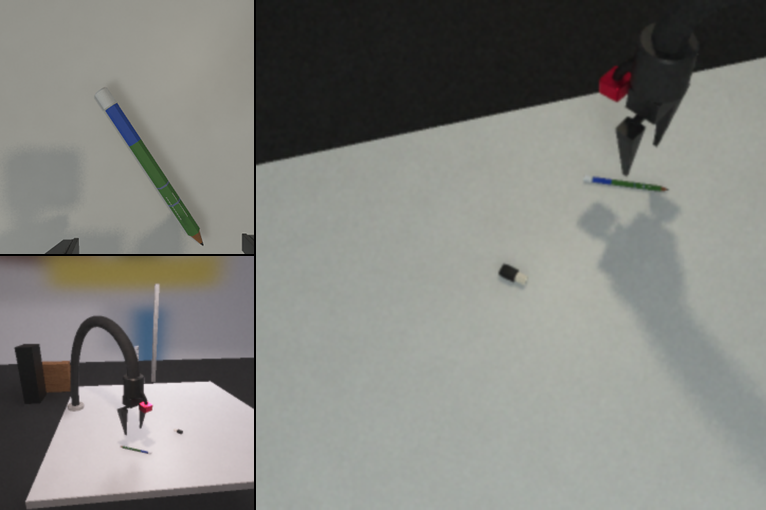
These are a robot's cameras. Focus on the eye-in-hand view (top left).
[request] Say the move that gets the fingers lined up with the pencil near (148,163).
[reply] Adjust 0.1 cm left and 2.1 cm up.
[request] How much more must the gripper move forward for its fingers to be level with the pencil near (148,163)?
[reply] 6.7 cm or so.
